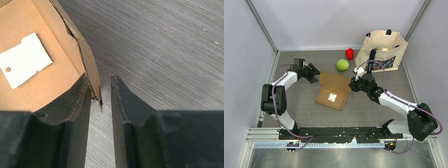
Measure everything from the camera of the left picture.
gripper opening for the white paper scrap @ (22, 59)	0.068 metres.
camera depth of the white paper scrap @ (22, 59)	0.285 metres.
